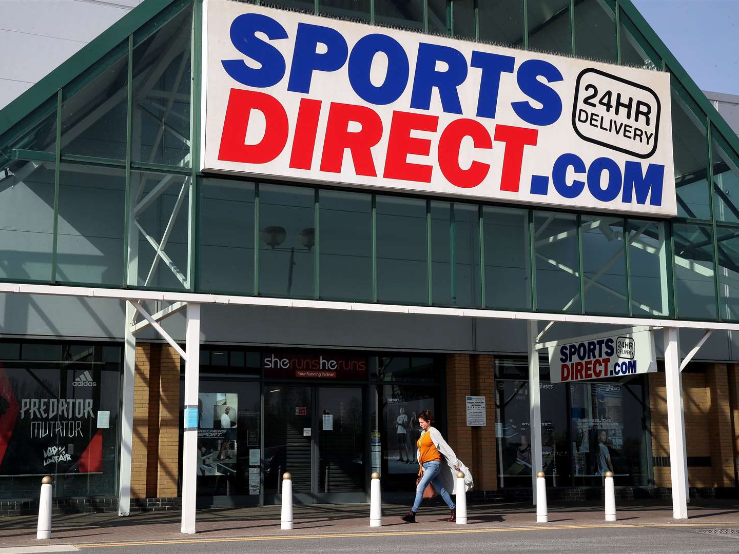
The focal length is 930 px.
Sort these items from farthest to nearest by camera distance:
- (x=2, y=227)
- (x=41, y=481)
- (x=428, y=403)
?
1. (x=428, y=403)
2. (x=41, y=481)
3. (x=2, y=227)

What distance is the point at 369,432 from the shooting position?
2030 cm

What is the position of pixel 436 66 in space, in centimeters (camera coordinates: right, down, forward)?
(120, -377, 1672)

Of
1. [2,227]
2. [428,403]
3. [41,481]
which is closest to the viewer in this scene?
[2,227]

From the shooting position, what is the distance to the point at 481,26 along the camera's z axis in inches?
696

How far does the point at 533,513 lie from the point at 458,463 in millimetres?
3091

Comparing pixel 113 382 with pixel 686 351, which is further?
pixel 686 351

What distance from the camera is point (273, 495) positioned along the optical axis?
63.7 ft

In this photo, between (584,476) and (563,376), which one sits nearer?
(563,376)

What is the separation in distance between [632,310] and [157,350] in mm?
9284

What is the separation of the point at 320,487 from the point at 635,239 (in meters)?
8.25

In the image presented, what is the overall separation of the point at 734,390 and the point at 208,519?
1412 cm

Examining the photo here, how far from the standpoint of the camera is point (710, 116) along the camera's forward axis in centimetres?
1918

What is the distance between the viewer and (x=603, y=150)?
18.0 metres

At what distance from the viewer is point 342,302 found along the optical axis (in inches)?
617

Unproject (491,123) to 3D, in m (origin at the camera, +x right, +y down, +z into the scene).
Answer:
(2.23, -2.81, 17.07)

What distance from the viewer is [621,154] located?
18134 millimetres

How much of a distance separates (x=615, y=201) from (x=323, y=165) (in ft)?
19.4

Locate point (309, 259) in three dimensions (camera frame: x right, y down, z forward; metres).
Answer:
(-1.01, -0.29, 15.62)

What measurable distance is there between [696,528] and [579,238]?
557 centimetres

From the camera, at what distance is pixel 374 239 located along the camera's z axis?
16.0 meters

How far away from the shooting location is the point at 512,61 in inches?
683
